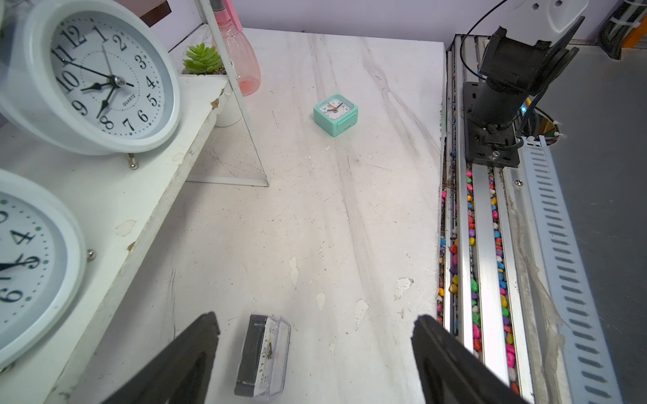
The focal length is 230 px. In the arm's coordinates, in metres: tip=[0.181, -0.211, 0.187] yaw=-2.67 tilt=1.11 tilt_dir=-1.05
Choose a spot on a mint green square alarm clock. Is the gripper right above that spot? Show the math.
Mint green square alarm clock: pixel (335, 111)
Spot straight below the gripper: (335, 357)
Gap right in the picture ≈ 0.019 m
Gap up in the picture ≈ 0.346 m
Picture right, in the arm's axes = (cos(yaw), sin(yaw)) = (cos(-2.67), sin(-2.67)) = (-0.891, -0.454)
Picture up, in the arm's axes = (-sin(yaw), cos(yaw)) = (0.454, -0.891)
Move = gap right · picture right + gap up · picture up = 0.019 · (-0.891, -0.454) + 0.346 · (0.454, -0.891) = (0.140, -0.317) m
Goal = tip + move = (0.181, -0.211) + (0.140, -0.317) = (0.321, -0.528) m
Length of the move = √(0.140² + (-0.317)²) = 0.347 m
Lined up (within 0.02 m)? 0.347 ≥ 0.02, so no
